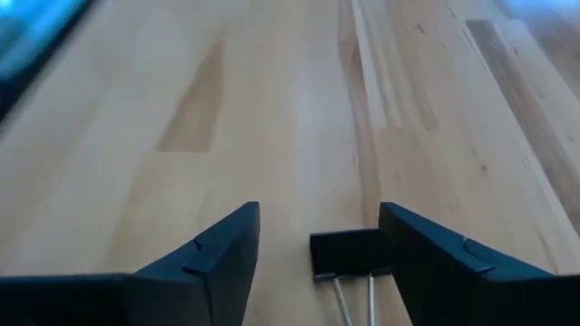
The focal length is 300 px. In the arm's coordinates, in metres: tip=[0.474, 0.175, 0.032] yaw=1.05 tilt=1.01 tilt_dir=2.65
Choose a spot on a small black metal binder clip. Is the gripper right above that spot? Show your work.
Small black metal binder clip: at (349, 254)
Where the gripper would land: (323, 235)
Offset right in the image ≈ 0.010 m
Offset up in the image ≈ -0.007 m
Image right, in the arm's axes = (cos(yaw), sin(yaw)) = (cos(1.05), sin(1.05)) = (0.498, 0.867)
Image up, in the arm's axes = (-sin(yaw), cos(yaw)) = (-0.867, 0.498)
Move = offset right · image right + offset up · image up = 0.010 · (0.498, 0.867) + (-0.007) · (-0.867, 0.498) = (0.011, 0.005) m
Goal = tip + move = (0.474, 0.175) + (0.011, 0.005) = (0.485, 0.180) m
Distance to move = √(0.011² + 0.005²) = 0.012 m
Lined up (within 0.02 m)? 0.012 < 0.02, so yes
